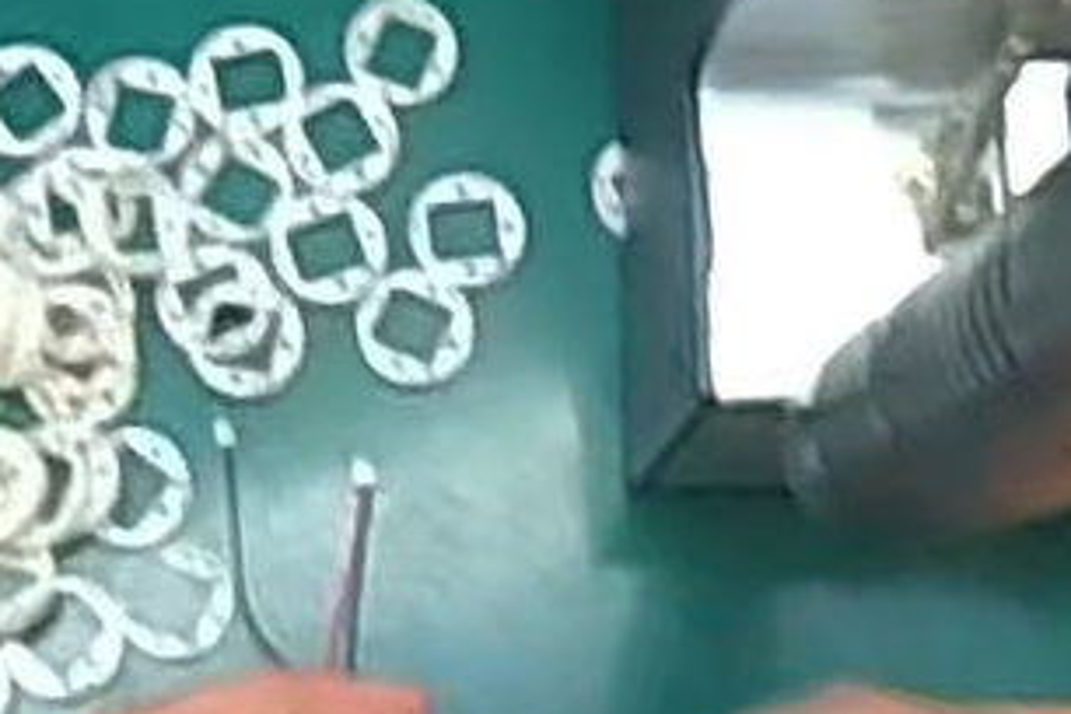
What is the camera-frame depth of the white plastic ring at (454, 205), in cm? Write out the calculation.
Edges: (407, 229), (527, 229)
Physical span across the line of sight ~ 2.3 cm
Span in the image = 527 - 407 = 120 px
Focal length ~ 2510 px
Distance = focal length * physical span / span in the image = 2510 * 2.3 / 120 = 48.1 cm
